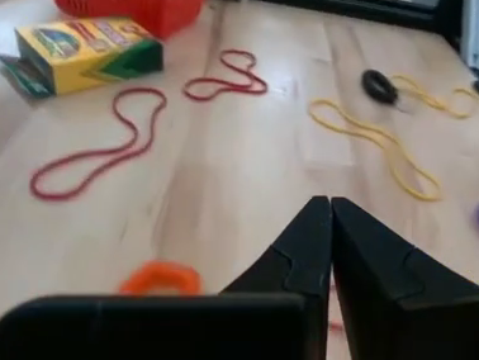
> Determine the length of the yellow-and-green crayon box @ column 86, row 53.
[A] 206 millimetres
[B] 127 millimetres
[B] 127 millimetres
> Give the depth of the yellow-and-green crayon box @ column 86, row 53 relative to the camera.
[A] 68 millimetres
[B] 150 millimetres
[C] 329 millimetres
[C] 329 millimetres
